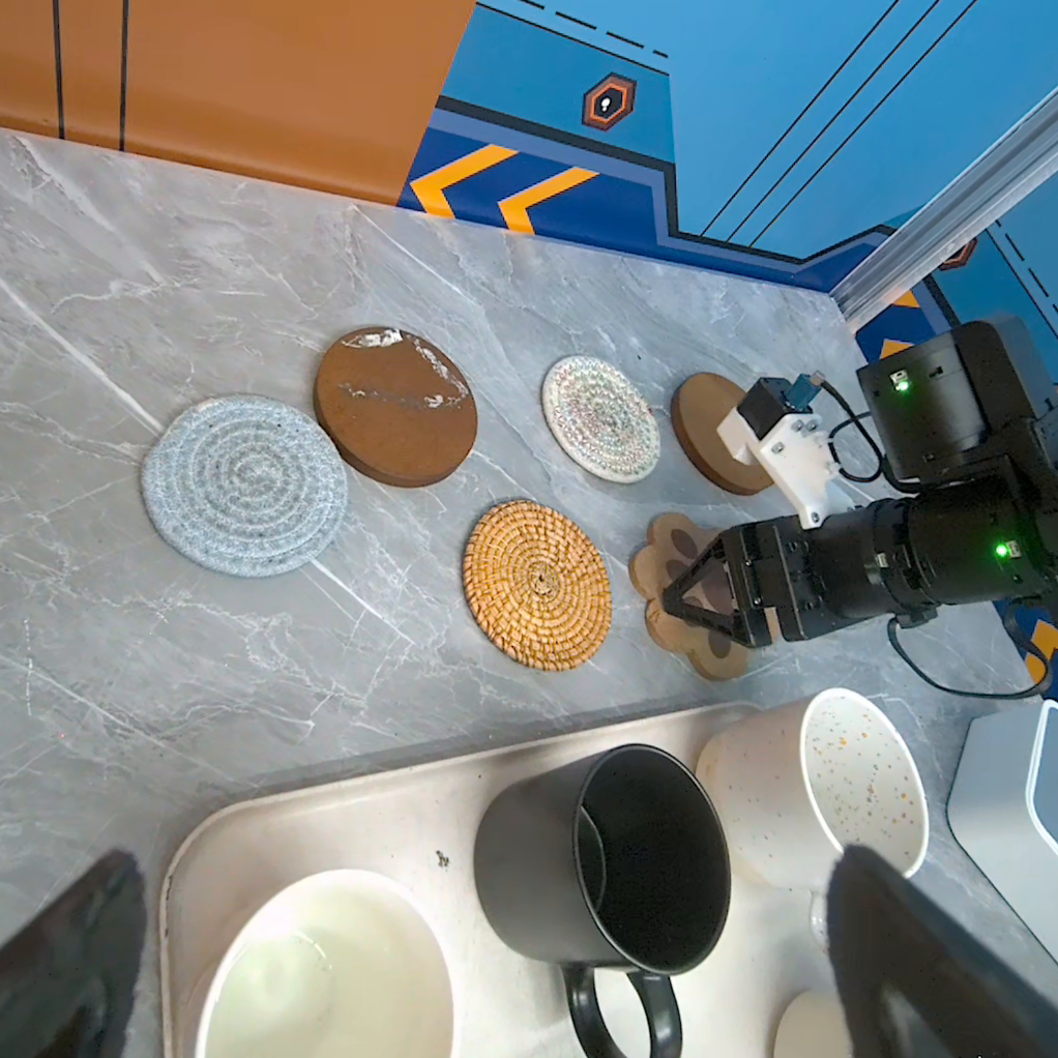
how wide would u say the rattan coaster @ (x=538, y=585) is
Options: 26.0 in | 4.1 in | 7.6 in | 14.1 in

4.1 in

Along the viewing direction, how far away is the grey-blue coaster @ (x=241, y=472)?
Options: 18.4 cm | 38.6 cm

38.6 cm

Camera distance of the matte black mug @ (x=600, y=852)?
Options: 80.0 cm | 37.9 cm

37.9 cm

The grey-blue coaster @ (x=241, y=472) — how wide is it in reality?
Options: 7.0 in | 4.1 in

4.1 in

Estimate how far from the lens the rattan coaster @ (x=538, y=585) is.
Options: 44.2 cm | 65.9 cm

44.2 cm

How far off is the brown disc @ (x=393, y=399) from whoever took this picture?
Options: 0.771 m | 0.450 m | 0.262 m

0.450 m

